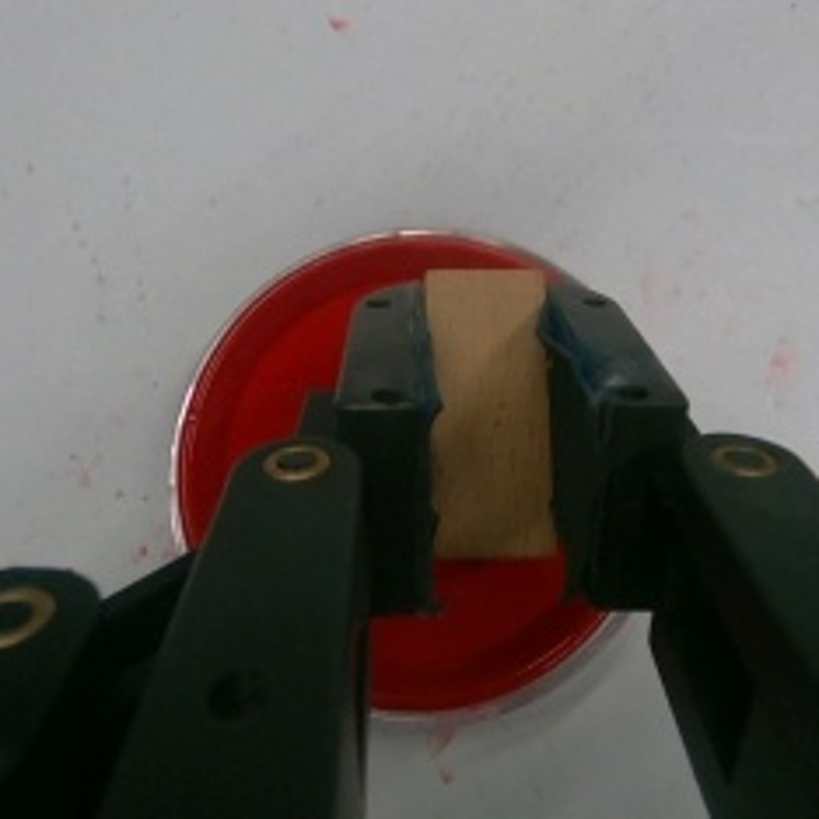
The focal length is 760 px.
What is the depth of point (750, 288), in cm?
13.8
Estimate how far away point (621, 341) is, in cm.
9.4
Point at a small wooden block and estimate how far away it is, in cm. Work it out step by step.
Pixel: (488, 432)
Endpoints: (484, 272), (495, 559)
Span in pixels = sqrt((495 - 484)^2 + (559 - 272)^2) = 287 px
Physical span: about 4.0 cm
Depth = focal length * physical span / span in pixels = 760 * 4.0 / 287 = 10.6 cm
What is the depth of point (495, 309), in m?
0.104
